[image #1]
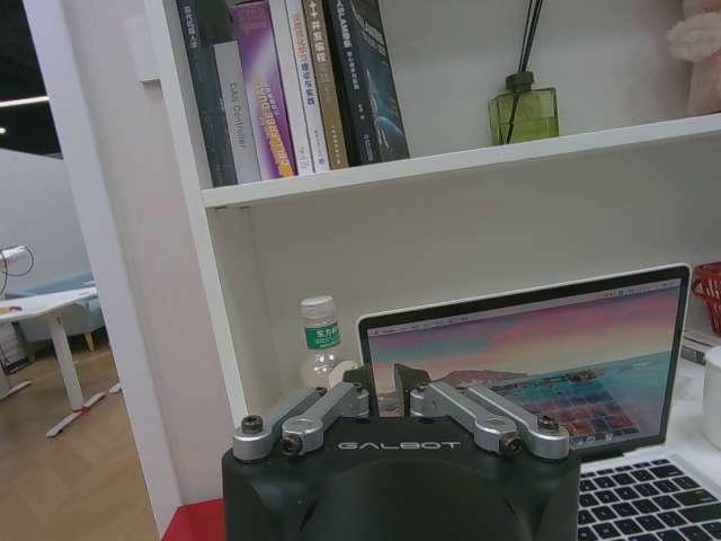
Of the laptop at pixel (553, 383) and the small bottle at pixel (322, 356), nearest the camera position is the laptop.
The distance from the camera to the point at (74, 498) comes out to 1914 millimetres.
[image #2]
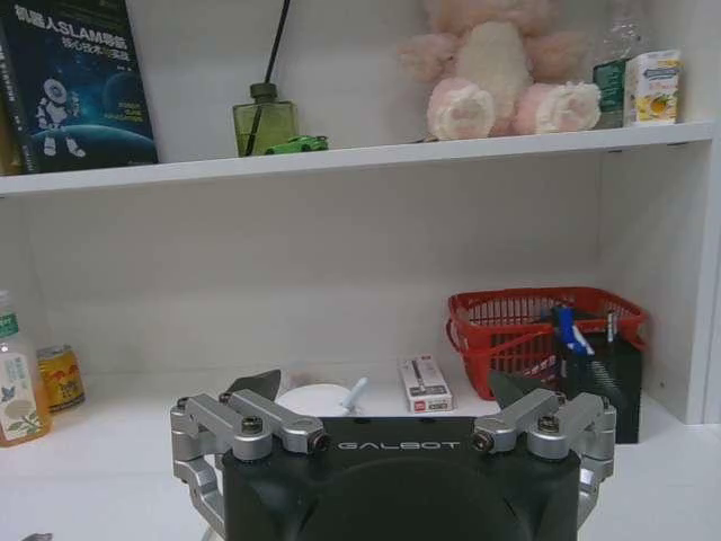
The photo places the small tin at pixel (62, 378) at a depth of 661 millimetres.
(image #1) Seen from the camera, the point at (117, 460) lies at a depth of 2189 millimetres.
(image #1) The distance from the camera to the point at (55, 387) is 3469 millimetres.
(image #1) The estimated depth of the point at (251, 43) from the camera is 503 millimetres.
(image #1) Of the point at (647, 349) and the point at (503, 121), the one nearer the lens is the point at (647, 349).
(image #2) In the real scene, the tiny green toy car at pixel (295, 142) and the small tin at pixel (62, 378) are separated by 503 millimetres, point to point.
